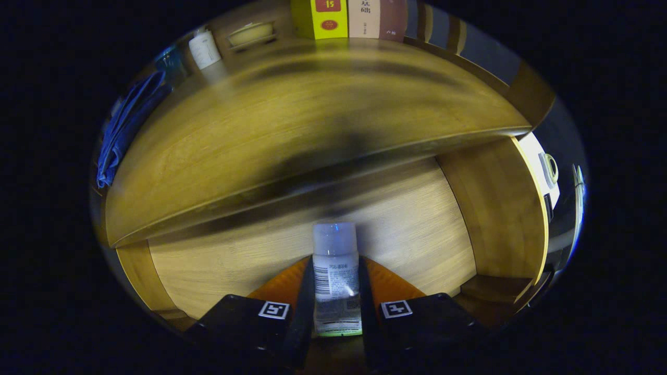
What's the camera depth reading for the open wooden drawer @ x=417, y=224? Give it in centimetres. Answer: approx. 15.7 cm
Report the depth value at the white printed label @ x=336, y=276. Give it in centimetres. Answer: approx. 10.9 cm
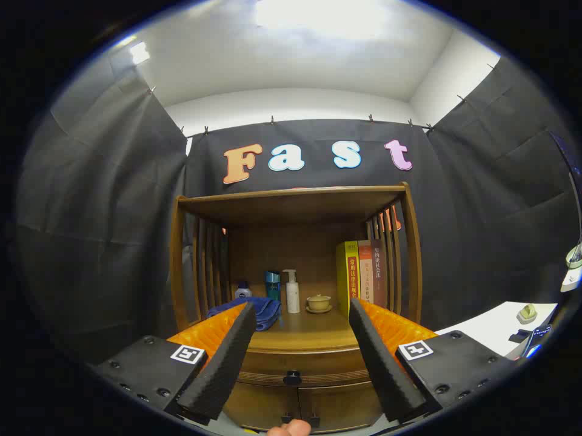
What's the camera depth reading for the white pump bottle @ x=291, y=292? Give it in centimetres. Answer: approx. 66.7 cm
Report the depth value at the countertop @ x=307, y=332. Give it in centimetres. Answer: approx. 45.0 cm
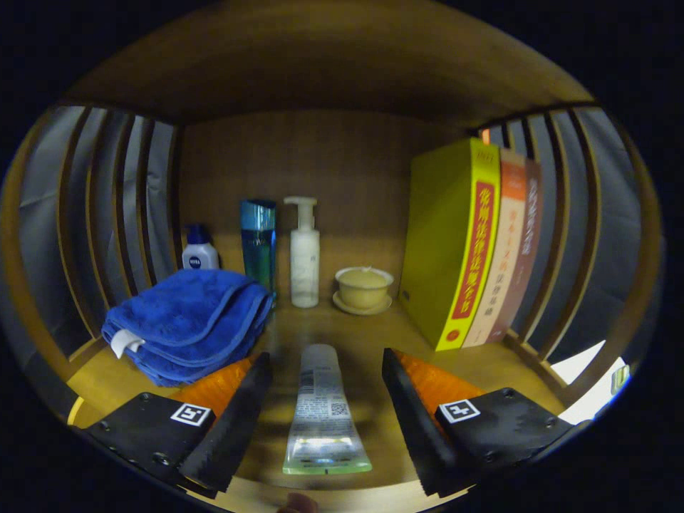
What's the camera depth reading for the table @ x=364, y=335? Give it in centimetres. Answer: approx. 28.4 cm
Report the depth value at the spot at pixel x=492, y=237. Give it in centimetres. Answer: approx. 20.1 cm
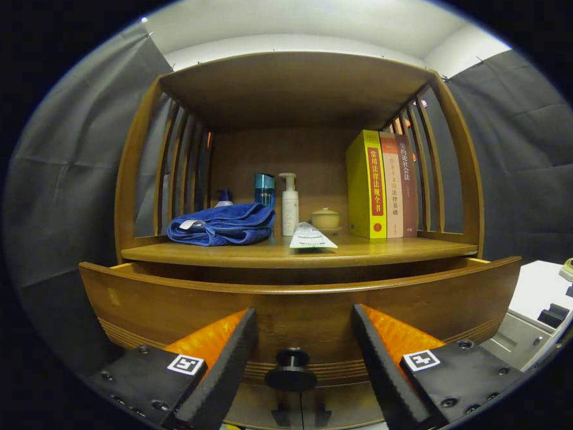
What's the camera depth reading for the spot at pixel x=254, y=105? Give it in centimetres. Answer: approx. 45.7 cm
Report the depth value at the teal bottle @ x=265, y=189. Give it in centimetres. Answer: approx. 52.8 cm
